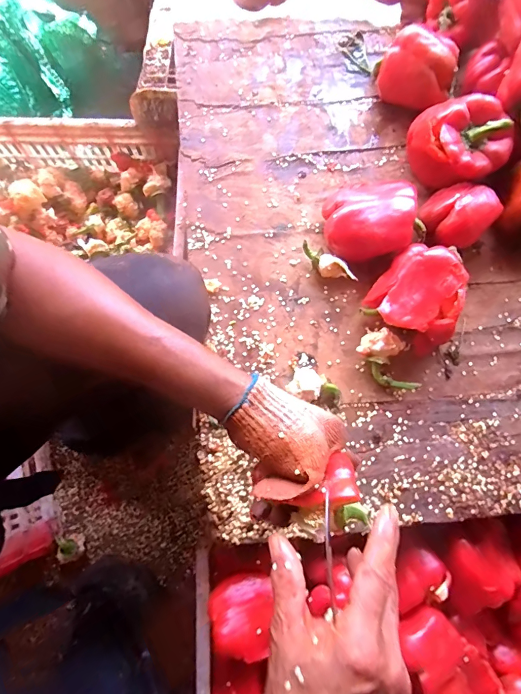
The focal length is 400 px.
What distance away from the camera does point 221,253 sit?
20.47 inches

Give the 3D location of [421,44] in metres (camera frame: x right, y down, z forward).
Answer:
(0.203, -0.381, 0.500)

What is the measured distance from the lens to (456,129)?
0.47 m

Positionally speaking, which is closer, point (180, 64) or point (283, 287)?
point (283, 287)

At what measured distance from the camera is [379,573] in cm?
25.6

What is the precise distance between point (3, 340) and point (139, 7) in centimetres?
71.3

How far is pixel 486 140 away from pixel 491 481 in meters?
0.41

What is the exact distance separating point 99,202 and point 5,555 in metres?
0.59

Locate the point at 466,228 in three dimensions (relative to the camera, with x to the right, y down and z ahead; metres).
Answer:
(0.242, -0.140, 0.468)

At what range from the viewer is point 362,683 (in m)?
0.23

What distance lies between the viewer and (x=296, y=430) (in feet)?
1.02

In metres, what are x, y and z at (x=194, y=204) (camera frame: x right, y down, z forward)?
(-0.088, -0.190, 0.530)

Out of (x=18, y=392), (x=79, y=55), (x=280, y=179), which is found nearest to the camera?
(x=18, y=392)

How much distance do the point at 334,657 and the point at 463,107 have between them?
55.3 cm

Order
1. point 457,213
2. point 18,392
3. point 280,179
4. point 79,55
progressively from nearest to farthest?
point 18,392 → point 457,213 → point 280,179 → point 79,55

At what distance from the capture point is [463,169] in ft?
1.53

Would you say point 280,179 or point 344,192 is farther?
point 280,179

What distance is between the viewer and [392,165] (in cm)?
55.4

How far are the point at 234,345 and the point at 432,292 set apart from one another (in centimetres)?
23.6

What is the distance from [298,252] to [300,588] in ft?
1.25

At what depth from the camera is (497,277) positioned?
20.45 inches

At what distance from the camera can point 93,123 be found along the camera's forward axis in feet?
2.11

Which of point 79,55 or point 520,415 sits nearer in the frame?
point 520,415
